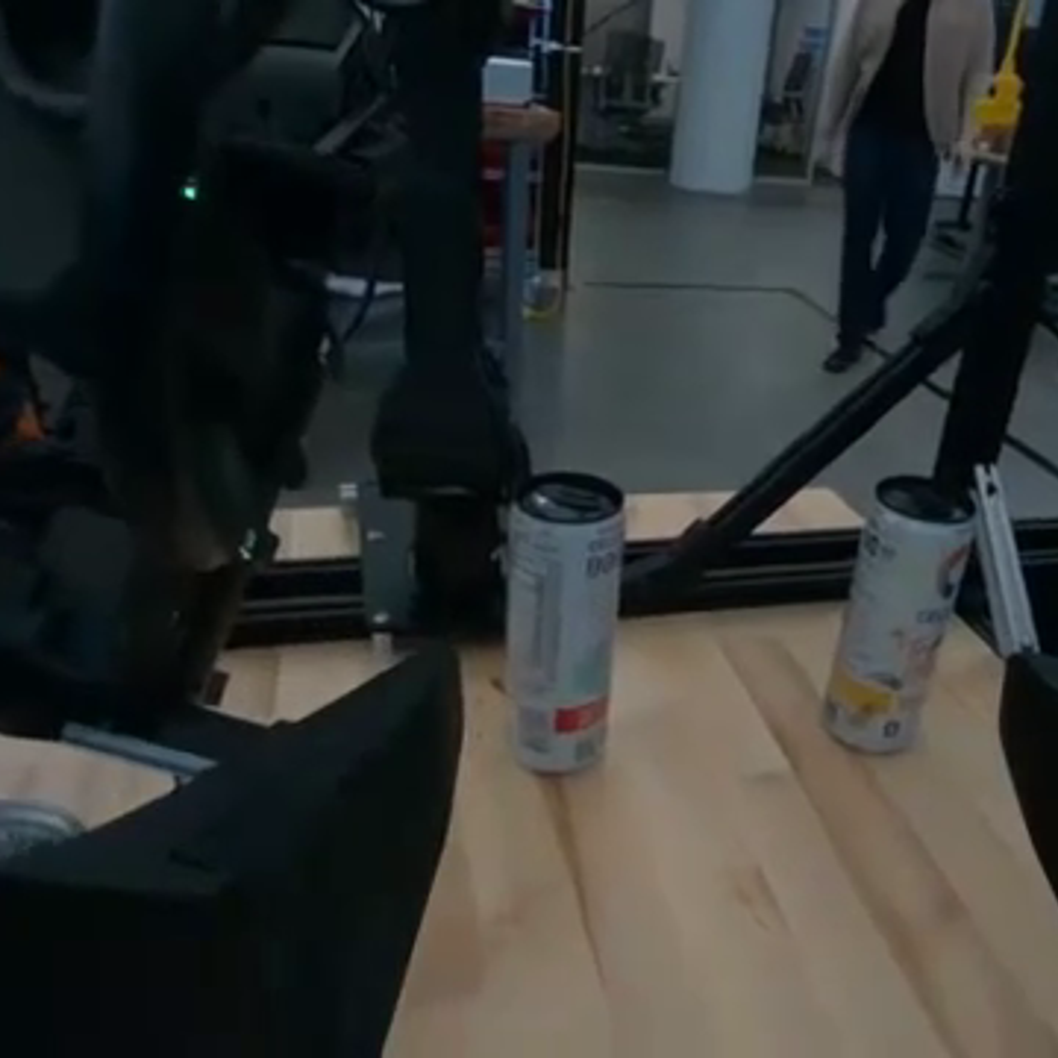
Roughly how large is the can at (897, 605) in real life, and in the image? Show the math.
Physical size ≈ 16.0 cm
Edges: (855, 748), (934, 486)
Apparent size = √((934 − 855)² + (748 − 486)²) = 274 px
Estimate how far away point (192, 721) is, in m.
0.232
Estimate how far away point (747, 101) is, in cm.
550.3
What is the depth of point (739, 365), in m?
3.839
